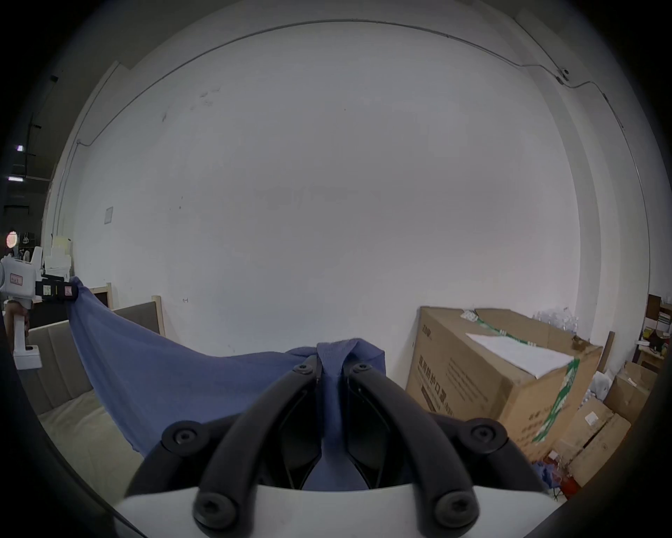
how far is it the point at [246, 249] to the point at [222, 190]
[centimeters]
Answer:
I get 36.7 cm.
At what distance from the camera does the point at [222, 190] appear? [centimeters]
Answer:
About 89.4 cm.
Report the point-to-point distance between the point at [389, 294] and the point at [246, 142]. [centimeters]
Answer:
It's about 107.6 cm.
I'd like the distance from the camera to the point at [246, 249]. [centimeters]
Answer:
It's 89.7 cm away.
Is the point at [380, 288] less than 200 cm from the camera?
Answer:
yes
